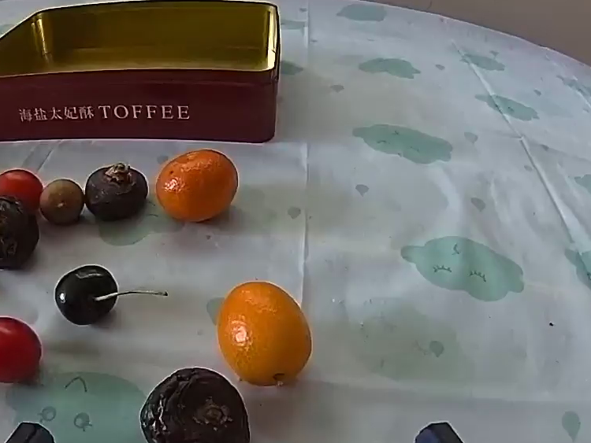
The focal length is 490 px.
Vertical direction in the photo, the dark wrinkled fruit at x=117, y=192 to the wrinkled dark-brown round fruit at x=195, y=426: down.
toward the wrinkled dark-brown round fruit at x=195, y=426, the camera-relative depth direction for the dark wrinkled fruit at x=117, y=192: closer
